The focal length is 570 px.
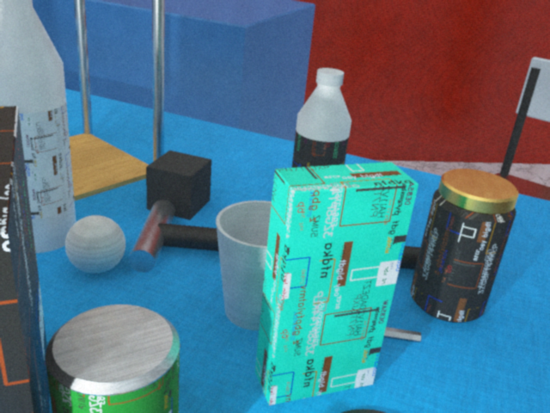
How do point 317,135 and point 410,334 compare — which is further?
point 317,135

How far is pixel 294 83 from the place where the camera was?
159.6cm

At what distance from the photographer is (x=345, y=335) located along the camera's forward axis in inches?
16.82

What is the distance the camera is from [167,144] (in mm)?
880

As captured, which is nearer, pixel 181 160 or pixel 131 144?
pixel 181 160

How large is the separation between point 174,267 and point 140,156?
29.3 centimetres

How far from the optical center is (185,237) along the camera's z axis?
1.988ft

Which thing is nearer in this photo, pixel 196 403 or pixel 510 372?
pixel 196 403

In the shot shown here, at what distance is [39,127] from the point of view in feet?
1.749

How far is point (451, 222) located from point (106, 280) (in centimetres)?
33.1

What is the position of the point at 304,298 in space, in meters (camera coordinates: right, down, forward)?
(0.021, 0.064, 0.396)

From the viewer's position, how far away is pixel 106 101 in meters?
1.035

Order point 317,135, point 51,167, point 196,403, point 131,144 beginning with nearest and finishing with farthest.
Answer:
point 196,403
point 51,167
point 317,135
point 131,144

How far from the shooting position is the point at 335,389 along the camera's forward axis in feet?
1.484

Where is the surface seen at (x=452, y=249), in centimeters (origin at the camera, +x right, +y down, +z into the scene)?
(15.9, 3.9, 51.1)

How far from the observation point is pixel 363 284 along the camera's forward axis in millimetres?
408

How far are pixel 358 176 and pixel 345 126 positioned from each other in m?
0.280

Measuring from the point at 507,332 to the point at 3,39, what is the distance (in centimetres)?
53.3

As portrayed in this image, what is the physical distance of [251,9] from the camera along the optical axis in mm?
1398

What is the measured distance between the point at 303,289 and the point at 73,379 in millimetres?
160

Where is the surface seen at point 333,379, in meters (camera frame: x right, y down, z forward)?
(0.045, 0.135, 0.446)

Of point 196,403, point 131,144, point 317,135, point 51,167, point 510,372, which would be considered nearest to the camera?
point 196,403

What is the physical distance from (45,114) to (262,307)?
27.9cm
